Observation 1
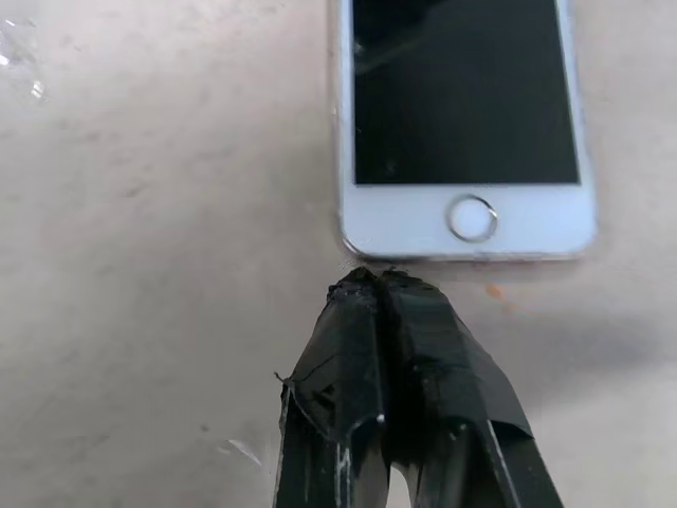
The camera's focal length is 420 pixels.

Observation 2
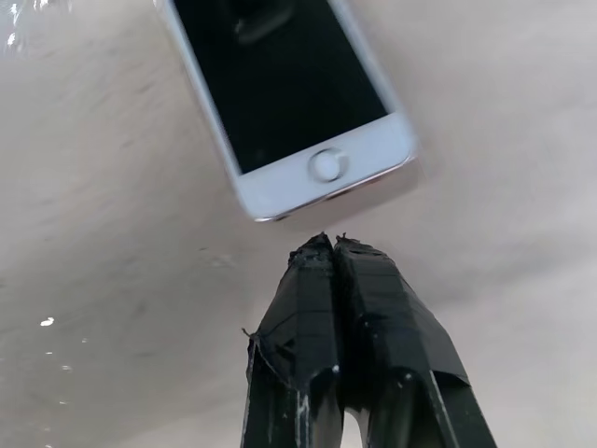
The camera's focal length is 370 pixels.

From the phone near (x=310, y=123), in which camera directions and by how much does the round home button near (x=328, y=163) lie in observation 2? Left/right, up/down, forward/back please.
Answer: 0.6 centimetres to the right, then 1.3 centimetres down, then 0.1 centimetres back
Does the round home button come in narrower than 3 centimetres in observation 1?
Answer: yes
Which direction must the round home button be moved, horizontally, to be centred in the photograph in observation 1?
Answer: left
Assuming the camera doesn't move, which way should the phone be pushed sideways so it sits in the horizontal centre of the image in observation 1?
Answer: left
